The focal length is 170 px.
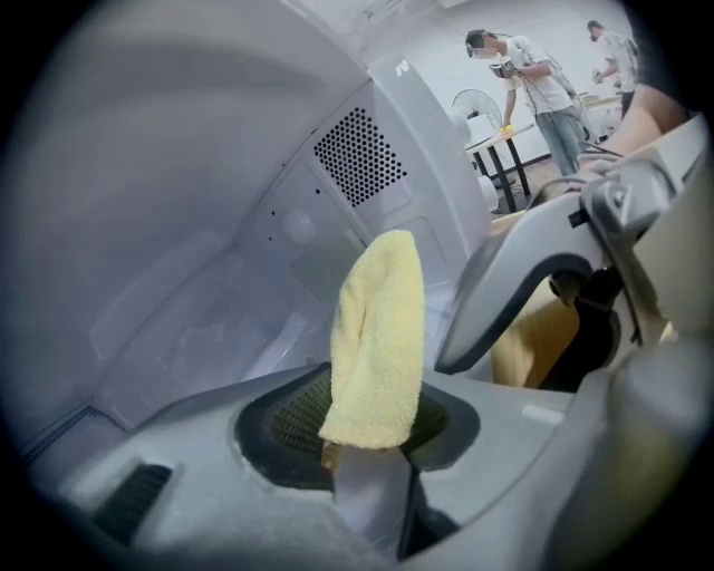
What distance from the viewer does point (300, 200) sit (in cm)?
13.9

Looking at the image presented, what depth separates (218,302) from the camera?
0.196 metres

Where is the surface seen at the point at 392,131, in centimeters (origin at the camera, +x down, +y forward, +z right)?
(-9.7, 8.4, 2.2)

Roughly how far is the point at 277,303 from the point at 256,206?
0.157 meters

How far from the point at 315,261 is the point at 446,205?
137mm

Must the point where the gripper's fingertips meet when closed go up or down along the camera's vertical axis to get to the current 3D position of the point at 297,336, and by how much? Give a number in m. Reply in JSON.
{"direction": "down", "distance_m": 0.032}

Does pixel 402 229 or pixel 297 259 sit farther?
pixel 297 259

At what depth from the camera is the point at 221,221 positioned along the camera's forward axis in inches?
6.01

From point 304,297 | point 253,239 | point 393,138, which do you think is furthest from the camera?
point 304,297

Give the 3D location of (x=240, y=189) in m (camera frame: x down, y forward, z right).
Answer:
(-0.090, 0.130, -0.111)

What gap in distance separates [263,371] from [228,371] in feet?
0.169

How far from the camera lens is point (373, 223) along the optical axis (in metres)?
0.133

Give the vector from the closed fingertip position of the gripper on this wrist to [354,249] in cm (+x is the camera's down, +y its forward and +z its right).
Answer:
(-8.5, 4.5, -1.1)

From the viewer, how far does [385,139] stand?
0.292ft

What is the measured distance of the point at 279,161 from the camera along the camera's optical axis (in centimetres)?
11.6

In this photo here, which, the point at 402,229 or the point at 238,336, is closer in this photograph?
the point at 402,229

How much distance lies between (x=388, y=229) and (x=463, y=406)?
12.4 centimetres

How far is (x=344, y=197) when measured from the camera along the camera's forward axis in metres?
0.126

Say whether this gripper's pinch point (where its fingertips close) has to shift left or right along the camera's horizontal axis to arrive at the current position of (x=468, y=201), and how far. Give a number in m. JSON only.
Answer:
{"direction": "right", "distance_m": 0.082}

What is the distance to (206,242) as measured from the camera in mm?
160

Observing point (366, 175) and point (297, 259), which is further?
point (297, 259)

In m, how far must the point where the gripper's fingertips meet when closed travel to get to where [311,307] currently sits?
0.153

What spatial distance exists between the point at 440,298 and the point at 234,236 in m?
0.255

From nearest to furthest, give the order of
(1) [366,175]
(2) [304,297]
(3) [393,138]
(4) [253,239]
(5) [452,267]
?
1. (3) [393,138]
2. (1) [366,175]
3. (5) [452,267]
4. (4) [253,239]
5. (2) [304,297]

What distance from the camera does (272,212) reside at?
15.8cm

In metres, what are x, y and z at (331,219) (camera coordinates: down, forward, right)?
(-0.057, 0.142, -0.022)

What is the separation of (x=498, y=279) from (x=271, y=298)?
279 mm
